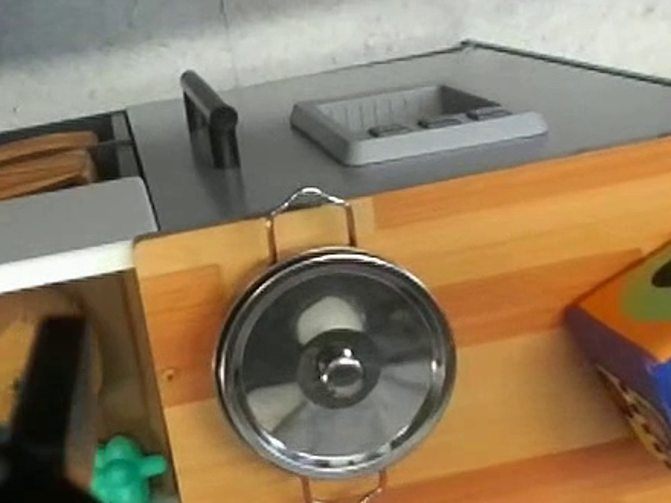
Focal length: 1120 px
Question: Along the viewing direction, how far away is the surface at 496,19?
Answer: 110.1 cm.

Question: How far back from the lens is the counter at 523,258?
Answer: 51.1 cm.

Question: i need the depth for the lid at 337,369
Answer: 47.9 cm.

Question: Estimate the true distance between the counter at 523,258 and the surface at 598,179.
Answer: 4.8 cm.

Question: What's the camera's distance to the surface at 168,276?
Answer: 48.2 cm.

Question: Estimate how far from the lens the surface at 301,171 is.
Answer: 59.3 cm.

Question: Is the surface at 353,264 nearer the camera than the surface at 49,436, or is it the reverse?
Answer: The surface at 49,436.

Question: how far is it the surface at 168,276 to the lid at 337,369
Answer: 8.3 cm.

